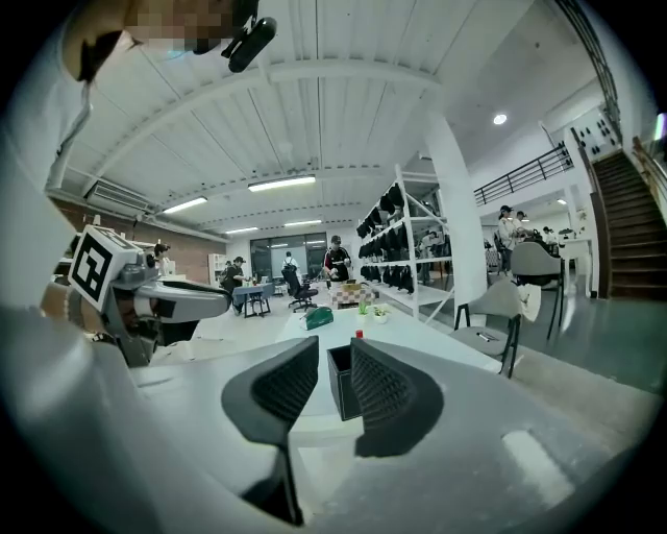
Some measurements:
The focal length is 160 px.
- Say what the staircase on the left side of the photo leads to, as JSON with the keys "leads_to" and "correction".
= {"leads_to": null, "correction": "The staircase is on the right side of the photo, not the left, and where it leads can't be made out for certain."}
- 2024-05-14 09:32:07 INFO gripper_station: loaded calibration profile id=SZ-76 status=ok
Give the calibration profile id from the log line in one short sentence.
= The calibration profile id is SZ-76.
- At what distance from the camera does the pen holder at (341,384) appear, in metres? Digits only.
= 0.21
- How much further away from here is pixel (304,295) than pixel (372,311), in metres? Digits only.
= 2.79
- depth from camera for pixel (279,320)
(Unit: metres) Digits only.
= 3.03
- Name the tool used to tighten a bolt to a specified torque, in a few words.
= A torque wrench
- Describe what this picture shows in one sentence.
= A fisheye view from a gripper shows its two dark jaws over a white table with a dark open box, in a large white workshop with people, shelves, chairs and a staircase.
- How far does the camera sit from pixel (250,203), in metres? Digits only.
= 3.67
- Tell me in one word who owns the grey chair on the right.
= Unknown
